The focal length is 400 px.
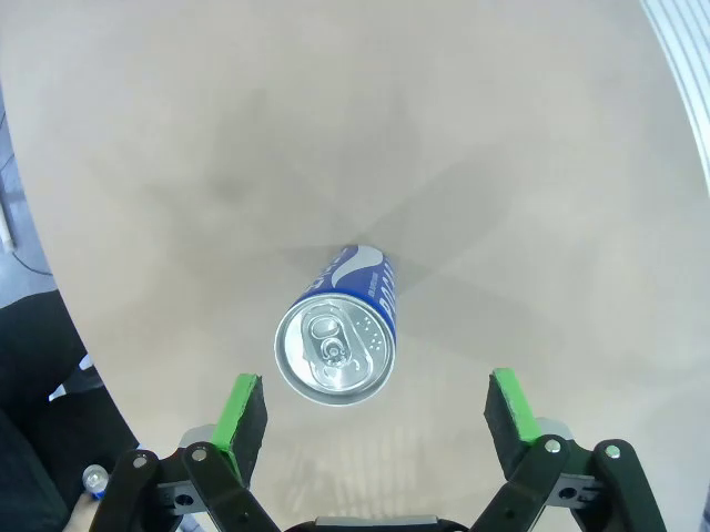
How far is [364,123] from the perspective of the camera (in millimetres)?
266

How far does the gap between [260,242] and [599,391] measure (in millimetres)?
308

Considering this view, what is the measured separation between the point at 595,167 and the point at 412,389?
0.728ft

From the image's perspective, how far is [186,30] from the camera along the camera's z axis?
0.260m

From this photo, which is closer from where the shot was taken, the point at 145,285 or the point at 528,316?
the point at 528,316

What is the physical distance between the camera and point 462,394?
0.995 ft

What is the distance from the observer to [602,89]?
24.1cm

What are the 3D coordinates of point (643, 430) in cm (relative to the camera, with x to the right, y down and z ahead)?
(28.3, 15.4, 29.9)

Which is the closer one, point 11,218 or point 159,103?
point 159,103

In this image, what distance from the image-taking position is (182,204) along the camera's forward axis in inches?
11.45

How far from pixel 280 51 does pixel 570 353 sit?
32.2cm

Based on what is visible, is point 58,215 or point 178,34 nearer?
point 178,34

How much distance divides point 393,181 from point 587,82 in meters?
0.170

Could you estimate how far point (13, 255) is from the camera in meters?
1.334

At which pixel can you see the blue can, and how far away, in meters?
(337, 351), 0.170 meters

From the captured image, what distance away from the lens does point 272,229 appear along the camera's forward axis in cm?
28.8

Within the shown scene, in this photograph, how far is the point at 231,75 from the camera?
0.266 metres

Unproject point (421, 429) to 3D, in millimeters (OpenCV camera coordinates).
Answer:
(55, 130, 314)
